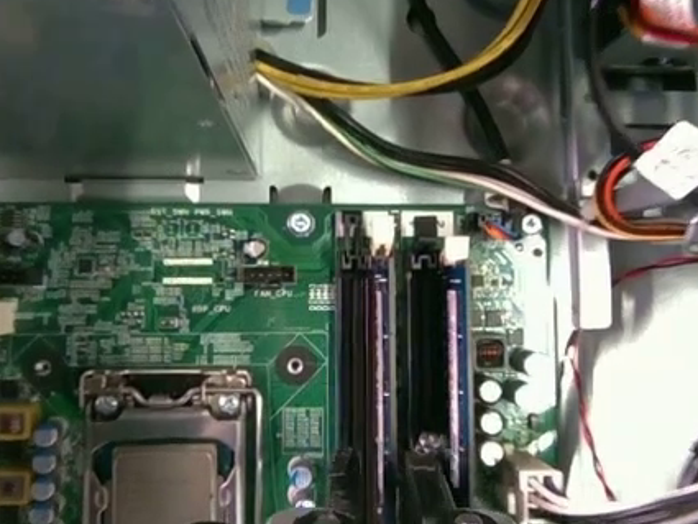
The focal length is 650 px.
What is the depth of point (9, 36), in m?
0.086
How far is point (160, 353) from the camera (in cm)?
19.6
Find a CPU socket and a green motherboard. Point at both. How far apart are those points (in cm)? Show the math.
CPU socket: pixel (169, 477), depth ~ 18.8 cm
Green motherboard: pixel (153, 263), depth ~ 19.9 cm
Gap across the image ~ 6.2 cm
Depth gap = 19.9 - 18.8 = 1.1 cm
Distance = sqrt(gap across the image**2 + depth gap**2) = sqrt(6.2**2 + 1.1**2) = 6.3 cm
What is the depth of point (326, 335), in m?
0.200
